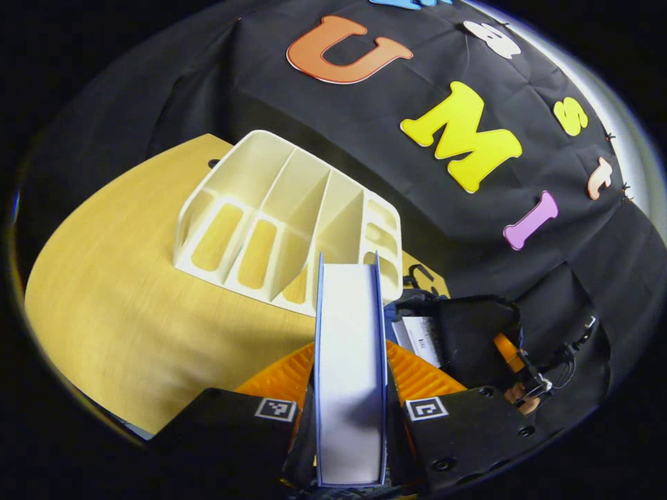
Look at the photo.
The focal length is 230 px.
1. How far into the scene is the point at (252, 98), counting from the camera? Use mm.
Depth: 423 mm.
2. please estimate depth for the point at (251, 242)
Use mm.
I'd estimate 383 mm.
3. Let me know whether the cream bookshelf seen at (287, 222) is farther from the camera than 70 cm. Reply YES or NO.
NO.
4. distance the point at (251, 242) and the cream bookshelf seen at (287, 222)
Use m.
Somewhere around 0.101 m.
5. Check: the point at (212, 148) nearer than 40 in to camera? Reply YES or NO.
YES.
